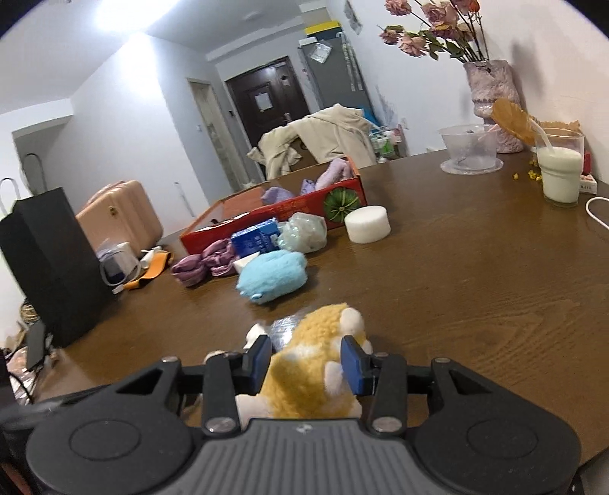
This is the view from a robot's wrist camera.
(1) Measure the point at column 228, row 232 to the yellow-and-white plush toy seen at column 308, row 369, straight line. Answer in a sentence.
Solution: The real-world distance between the point at column 228, row 232 and the yellow-and-white plush toy seen at column 308, row 369 is approximately 36.8cm.
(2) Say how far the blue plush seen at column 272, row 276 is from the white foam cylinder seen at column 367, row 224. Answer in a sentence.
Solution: As the crow flies, the blue plush seen at column 272, row 276 to the white foam cylinder seen at column 367, row 224 is 14.1cm.
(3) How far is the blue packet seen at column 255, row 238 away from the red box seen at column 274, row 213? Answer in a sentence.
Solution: The estimated distance from the red box seen at column 274, row 213 to the blue packet seen at column 255, row 238 is 5.5cm.
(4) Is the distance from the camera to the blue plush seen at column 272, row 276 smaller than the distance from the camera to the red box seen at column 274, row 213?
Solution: Yes
